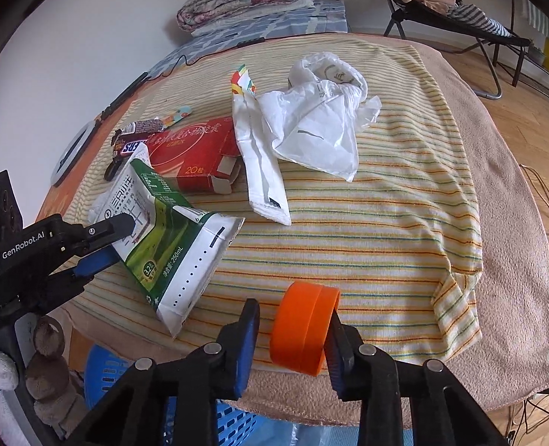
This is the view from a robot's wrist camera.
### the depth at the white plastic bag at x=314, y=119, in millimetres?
160 millimetres

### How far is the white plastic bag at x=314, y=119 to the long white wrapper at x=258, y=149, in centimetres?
4.8 centimetres

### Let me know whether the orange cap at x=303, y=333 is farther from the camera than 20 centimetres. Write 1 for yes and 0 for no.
0

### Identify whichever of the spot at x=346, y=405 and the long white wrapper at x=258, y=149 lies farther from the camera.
the long white wrapper at x=258, y=149

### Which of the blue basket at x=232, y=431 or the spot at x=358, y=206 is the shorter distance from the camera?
the spot at x=358, y=206

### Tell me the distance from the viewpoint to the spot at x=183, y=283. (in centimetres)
13.8 centimetres

